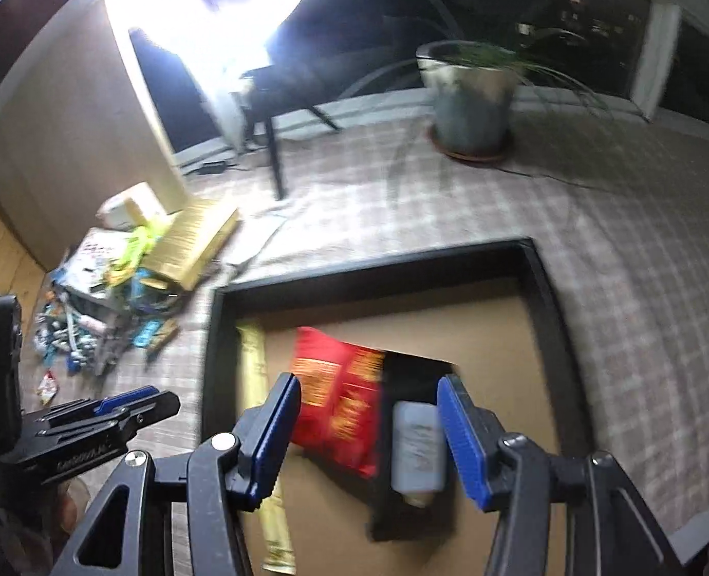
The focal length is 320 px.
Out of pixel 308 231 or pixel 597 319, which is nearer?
pixel 597 319

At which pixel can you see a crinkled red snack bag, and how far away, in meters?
(337,397), 0.224 meters

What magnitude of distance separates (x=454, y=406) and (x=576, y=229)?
0.335 m

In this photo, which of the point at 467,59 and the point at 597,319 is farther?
the point at 467,59

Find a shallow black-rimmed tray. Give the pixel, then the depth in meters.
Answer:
[547, 284], 0.234 meters

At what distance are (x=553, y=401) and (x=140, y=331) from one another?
48.4cm

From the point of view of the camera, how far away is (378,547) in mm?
197

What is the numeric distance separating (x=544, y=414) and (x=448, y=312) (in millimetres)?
133

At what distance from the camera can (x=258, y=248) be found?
37.3cm

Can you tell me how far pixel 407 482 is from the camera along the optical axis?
182 millimetres

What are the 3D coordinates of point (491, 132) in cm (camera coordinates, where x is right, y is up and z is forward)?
(17.4, 20.4, 34.8)

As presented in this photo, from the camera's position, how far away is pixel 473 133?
1.157ft

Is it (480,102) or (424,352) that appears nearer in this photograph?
(424,352)

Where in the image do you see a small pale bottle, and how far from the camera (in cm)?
[419,449], 19.0 cm

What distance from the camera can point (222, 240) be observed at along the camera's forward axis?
381mm

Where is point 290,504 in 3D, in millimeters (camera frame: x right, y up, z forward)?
(-59, -189, 228)

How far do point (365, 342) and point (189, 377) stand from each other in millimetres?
202

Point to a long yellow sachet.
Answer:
(260, 392)

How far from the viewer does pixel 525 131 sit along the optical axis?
16.06 inches

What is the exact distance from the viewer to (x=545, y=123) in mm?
414

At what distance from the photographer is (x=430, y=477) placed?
184 mm
